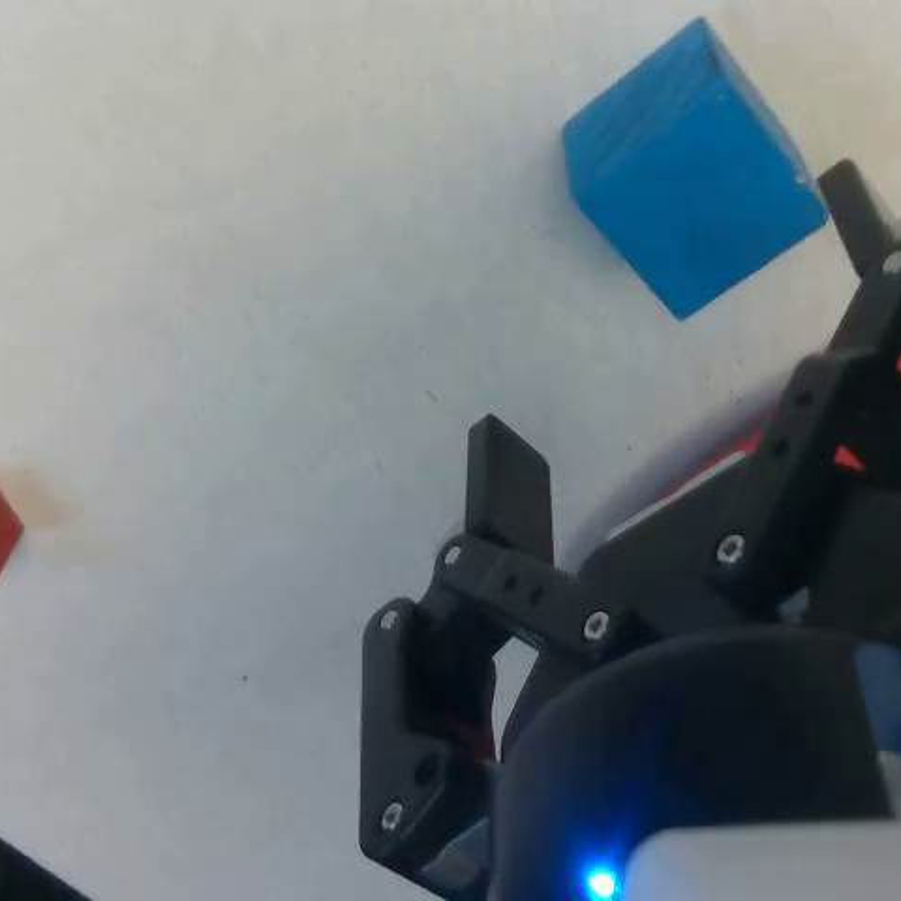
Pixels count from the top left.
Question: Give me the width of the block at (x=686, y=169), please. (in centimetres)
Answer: 5.0 centimetres

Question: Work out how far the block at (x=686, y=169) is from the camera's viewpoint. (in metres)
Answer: 0.290 metres

